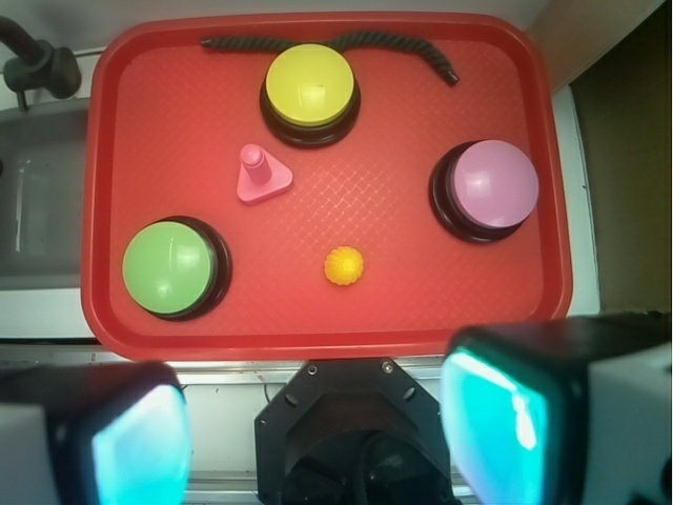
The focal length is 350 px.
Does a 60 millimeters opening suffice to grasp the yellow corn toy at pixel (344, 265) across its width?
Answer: Yep
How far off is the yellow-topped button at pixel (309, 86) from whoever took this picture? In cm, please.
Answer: 27.6 centimeters
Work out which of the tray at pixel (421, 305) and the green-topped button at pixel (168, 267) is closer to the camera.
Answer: The green-topped button
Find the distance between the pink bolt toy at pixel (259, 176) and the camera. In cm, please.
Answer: 28.9 centimeters
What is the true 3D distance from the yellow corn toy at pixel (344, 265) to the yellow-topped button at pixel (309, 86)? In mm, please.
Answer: 147 millimeters
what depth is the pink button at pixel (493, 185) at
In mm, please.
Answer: 268 millimeters
